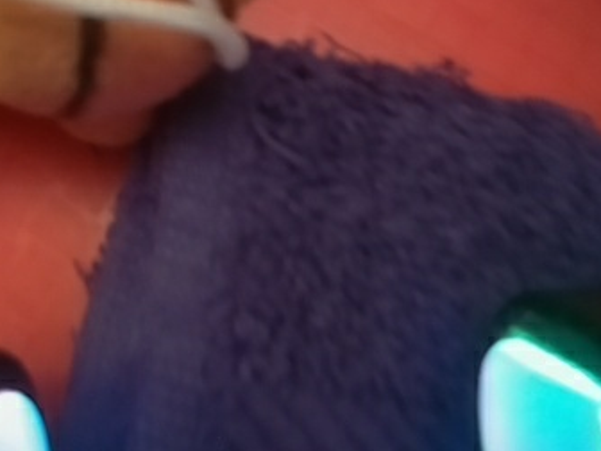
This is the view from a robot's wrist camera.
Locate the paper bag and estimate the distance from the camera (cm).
I can't find the paper bag in this picture.
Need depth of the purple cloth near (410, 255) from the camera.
From where the picture was taken, the purple cloth near (410, 255) is about 7.3 cm away.
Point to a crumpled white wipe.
I can't spot any crumpled white wipe.
